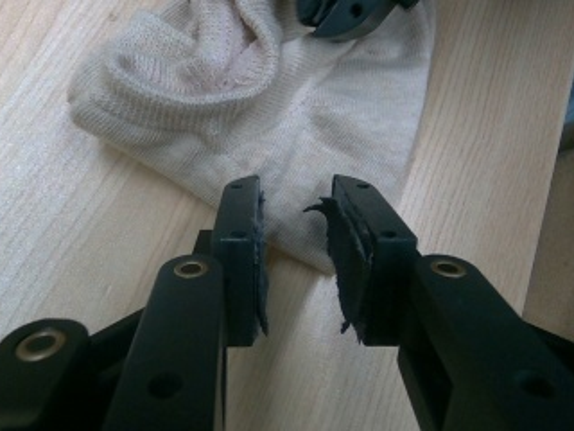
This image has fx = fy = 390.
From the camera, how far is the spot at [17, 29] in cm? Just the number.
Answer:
11.2
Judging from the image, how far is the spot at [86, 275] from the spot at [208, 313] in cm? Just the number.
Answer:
6.1
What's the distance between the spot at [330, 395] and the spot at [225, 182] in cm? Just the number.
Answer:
6.8
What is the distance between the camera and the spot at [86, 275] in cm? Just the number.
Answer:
10.4
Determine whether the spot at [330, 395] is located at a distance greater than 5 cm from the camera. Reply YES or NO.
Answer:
YES.
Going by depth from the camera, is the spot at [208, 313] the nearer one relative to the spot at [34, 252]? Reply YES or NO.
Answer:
YES.
